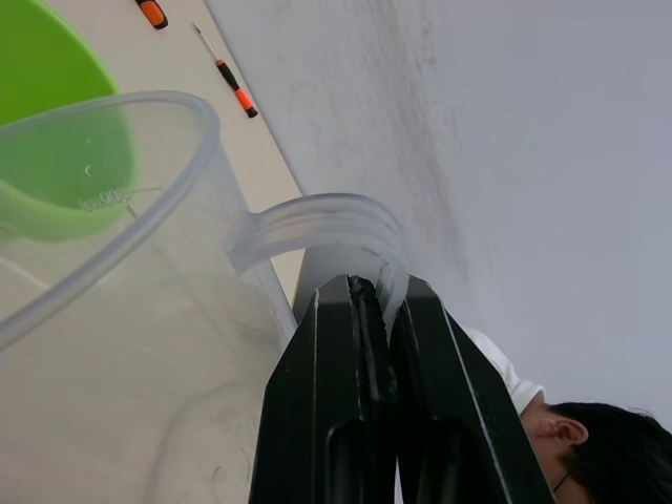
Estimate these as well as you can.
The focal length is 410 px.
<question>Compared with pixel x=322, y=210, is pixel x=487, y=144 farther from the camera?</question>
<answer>Yes</answer>
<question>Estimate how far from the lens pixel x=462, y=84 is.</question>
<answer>About 62.4 centimetres</answer>
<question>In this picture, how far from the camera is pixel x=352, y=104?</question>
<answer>About 68.0 centimetres</answer>
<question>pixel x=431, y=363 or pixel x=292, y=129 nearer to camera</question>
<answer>Pixel x=431, y=363</answer>
